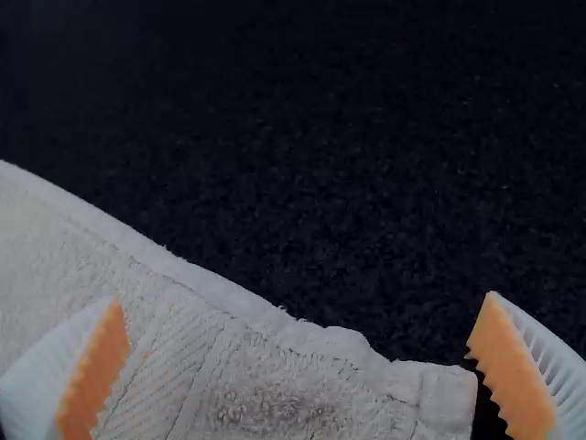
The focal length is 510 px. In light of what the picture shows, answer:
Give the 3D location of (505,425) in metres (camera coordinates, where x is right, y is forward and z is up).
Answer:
(0.046, 0.096, -0.044)

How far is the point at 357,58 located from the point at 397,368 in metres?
0.110

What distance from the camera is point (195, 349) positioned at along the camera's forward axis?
0.123m

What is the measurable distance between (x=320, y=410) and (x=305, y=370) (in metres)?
0.010

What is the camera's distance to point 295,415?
107 mm

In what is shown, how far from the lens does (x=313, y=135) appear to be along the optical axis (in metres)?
0.155

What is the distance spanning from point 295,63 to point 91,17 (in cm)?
17.0

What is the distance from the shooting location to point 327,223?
0.136 meters

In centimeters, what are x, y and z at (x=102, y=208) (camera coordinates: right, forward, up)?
(-6.9, 16.4, 0.7)

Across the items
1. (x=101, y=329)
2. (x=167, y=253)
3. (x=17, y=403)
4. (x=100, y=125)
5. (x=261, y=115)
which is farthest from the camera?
(x=100, y=125)

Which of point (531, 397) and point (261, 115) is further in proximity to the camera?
point (261, 115)

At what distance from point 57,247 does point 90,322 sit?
0.208 feet

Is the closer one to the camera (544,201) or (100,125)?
(544,201)

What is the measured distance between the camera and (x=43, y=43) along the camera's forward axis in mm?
268

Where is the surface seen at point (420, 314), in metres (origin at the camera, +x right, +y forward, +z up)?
(0.029, 0.116, -0.020)

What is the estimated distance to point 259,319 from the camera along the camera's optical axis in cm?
12.4

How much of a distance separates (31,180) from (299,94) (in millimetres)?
117

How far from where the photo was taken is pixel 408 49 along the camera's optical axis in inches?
6.52

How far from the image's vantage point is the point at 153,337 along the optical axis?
0.421ft

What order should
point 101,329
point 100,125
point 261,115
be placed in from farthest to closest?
1. point 100,125
2. point 261,115
3. point 101,329

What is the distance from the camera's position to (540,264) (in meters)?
0.113

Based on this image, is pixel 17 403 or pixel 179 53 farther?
pixel 179 53

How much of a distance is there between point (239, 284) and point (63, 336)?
51 mm
